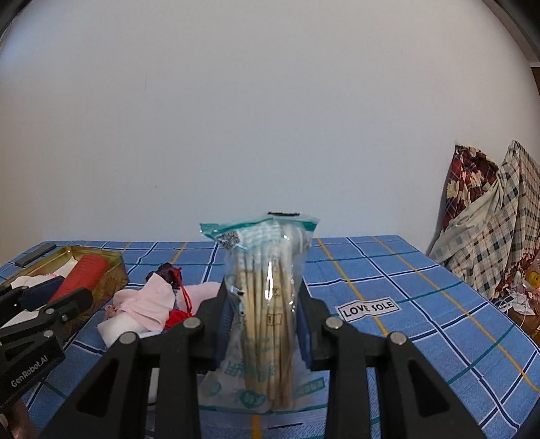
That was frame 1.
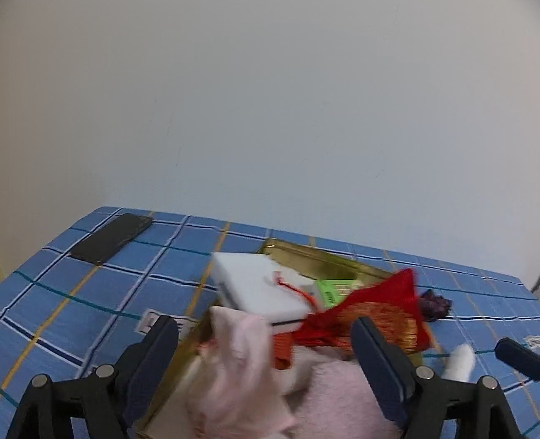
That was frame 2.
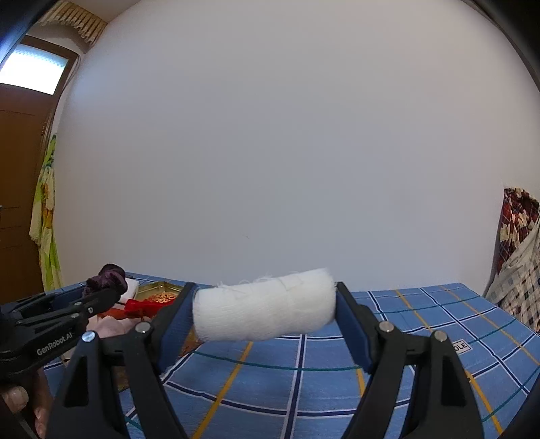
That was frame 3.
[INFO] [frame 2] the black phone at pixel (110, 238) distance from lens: 342 mm
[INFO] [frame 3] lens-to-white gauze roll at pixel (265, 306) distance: 98 mm
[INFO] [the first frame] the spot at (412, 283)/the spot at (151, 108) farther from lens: the spot at (151, 108)
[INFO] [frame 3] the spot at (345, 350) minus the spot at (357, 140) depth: -168 mm
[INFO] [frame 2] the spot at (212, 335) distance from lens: 202 mm
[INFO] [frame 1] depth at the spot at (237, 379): 84 mm
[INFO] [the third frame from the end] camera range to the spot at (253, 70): 407 mm
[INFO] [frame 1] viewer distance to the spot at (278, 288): 99 mm
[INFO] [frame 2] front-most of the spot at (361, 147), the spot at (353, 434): the spot at (353, 434)
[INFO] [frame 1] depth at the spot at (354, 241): 512 mm
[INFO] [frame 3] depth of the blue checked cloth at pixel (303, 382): 194 mm
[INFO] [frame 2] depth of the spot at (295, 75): 371 mm
